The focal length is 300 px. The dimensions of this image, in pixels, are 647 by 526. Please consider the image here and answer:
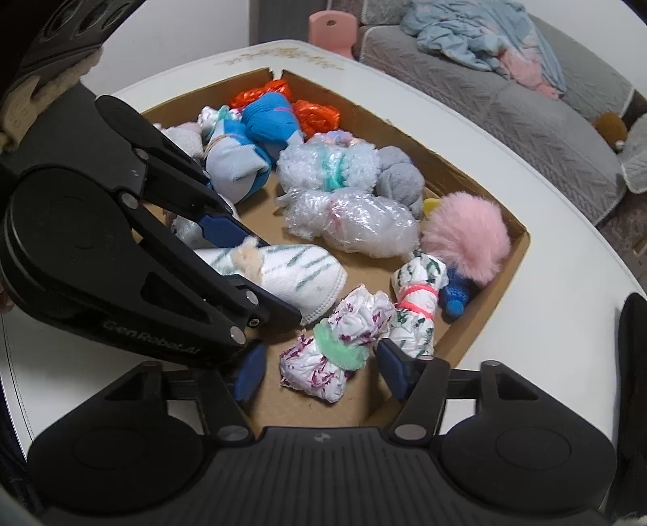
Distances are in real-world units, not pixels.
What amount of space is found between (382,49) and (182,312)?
1268 millimetres

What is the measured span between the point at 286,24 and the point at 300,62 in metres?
1.907

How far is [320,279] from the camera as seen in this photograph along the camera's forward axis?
0.501 feet

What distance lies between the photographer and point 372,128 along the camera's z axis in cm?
25.0

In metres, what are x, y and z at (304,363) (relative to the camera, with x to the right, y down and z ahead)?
(-0.007, 0.040, 0.130)

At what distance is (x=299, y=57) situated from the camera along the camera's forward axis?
43.5 centimetres

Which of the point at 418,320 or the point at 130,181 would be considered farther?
the point at 418,320

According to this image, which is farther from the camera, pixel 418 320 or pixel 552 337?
pixel 552 337

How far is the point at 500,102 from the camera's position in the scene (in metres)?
0.768

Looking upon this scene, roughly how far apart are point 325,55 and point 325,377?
1.809 feet

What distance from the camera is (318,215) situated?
191mm

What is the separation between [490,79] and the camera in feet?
2.601

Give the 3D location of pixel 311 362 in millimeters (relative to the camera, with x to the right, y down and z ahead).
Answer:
(-4, 39, 130)

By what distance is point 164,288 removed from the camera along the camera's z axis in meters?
0.077

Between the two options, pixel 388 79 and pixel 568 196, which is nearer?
pixel 388 79

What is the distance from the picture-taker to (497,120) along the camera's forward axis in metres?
0.813

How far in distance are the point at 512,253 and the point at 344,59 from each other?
1.543 feet
